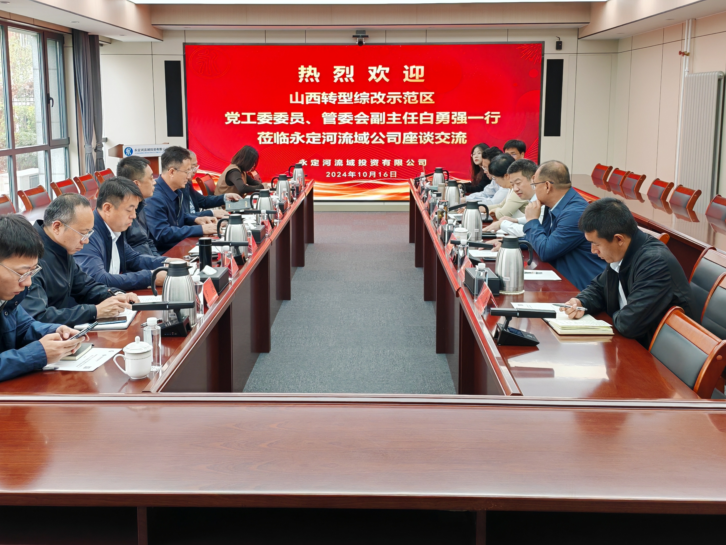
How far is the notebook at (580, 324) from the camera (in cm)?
333.2
